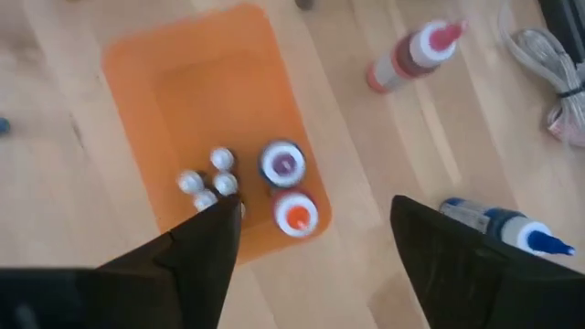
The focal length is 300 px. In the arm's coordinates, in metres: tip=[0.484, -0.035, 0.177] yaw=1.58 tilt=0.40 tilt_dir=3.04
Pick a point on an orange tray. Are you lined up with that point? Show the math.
Orange tray: at (196, 87)
Going straight down, the gripper lands at: (302, 197)
Offset right in the picture ≈ -0.094 m
Offset up in the picture ≈ 0.098 m
Picture right, in the arm's axes = (cos(yaw), sin(yaw)) = (cos(1.58), sin(1.58)) = (-0.009, 1.000)
Picture up, in the arm's axes = (-sin(yaw), cos(yaw)) = (-1.000, -0.009)
Move = offset right · picture right + offset up · picture up = -0.094 · (-0.009, 1.000) + 0.098 · (-1.000, -0.009) = (-0.097, -0.095) m
Target = tip + move = (0.484, -0.035) + (-0.097, -0.095) = (0.387, -0.130) m
Distance to move = √((-0.097)² + (-0.095)²) = 0.136 m
Lined up (within 0.02 m)? 0.136 ≥ 0.02, so no
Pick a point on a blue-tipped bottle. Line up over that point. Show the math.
Blue-tipped bottle: at (498, 224)
Going straight down, the gripper lands at: (302, 197)
Offset right in the picture ≈ 0.156 m
Offset up in the picture ≈ -0.022 m
Picture right, in the arm's axes = (cos(yaw), sin(yaw)) = (cos(1.58), sin(1.58)) = (-0.009, 1.000)
Picture up, in the arm's axes = (-sin(yaw), cos(yaw)) = (-1.000, -0.009)
Move = offset right · picture right + offset up · picture up = 0.156 · (-0.009, 1.000) + (-0.022) · (-1.000, -0.009) = (0.021, 0.156) m
Target = tip + move = (0.484, -0.035) + (0.021, 0.156) = (0.505, 0.121) m
Distance to move = √(0.021² + 0.156²) = 0.157 m
Lined up before the move (within 0.02 m)? 0.157 ≥ 0.02, so no
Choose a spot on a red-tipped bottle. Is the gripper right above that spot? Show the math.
Red-tipped bottle: at (416, 53)
Going straight down, the gripper lands at: (302, 197)
Offset right in the picture ≈ 0.081 m
Offset up in the picture ≈ 0.101 m
Picture right, in the arm's axes = (cos(yaw), sin(yaw)) = (cos(1.58), sin(1.58)) = (-0.009, 1.000)
Picture up, in the arm's axes = (-sin(yaw), cos(yaw)) = (-1.000, -0.009)
Move = offset right · picture right + offset up · picture up = 0.081 · (-0.009, 1.000) + 0.101 · (-1.000, -0.009) = (-0.102, 0.080) m
Target = tip + move = (0.484, -0.035) + (-0.102, 0.080) = (0.382, 0.045) m
Distance to move = √((-0.102)² + 0.080²) = 0.130 m
Lined up (within 0.02 m)? 0.130 ≥ 0.02, so no
